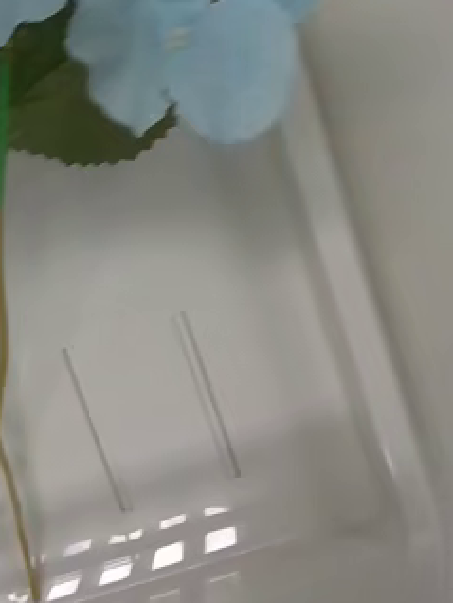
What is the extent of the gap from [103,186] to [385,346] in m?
0.127

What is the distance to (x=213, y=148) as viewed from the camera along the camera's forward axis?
292mm

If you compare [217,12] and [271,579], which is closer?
[217,12]

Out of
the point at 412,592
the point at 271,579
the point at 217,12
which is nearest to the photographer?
the point at 217,12

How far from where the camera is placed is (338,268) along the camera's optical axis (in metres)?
0.289

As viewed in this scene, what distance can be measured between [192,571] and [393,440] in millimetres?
102

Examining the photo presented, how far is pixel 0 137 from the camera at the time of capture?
0.866 feet

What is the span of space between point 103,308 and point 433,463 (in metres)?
0.156

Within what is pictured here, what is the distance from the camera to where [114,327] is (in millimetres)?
302

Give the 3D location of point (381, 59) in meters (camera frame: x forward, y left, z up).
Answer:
(0.296, -0.062, 0.097)

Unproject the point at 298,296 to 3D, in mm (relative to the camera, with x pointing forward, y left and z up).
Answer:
(304, -29, 2)

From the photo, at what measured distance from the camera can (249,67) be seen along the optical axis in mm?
172

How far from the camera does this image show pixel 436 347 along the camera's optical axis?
31.8 centimetres

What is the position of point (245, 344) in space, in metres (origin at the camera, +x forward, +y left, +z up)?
(0.306, -0.007, -0.017)

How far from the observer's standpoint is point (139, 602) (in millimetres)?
313

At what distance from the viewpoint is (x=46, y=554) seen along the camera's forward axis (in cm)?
31.9

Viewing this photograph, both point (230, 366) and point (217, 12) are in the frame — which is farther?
point (230, 366)

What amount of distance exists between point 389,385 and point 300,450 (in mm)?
48

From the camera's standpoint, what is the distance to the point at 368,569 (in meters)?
0.287

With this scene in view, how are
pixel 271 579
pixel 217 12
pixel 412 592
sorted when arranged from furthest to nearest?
pixel 271 579
pixel 412 592
pixel 217 12

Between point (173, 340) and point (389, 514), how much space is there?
11.1 centimetres

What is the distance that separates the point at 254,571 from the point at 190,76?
213 millimetres

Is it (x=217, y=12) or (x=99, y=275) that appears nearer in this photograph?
(x=217, y=12)
